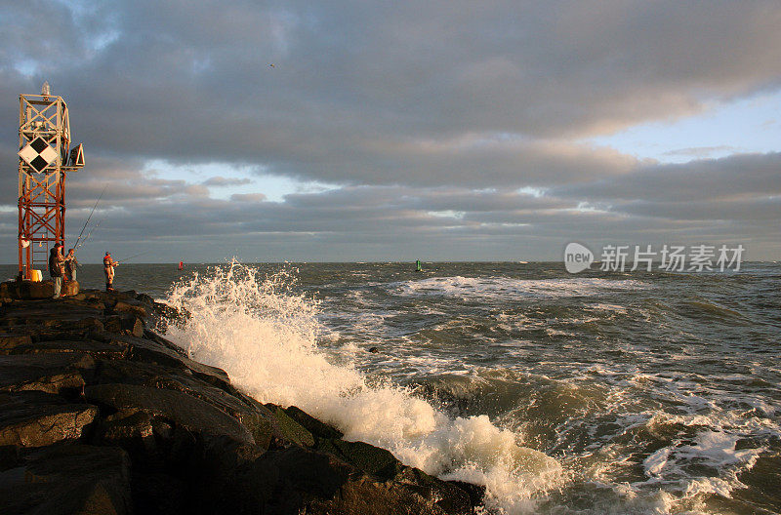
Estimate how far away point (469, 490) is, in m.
4.27
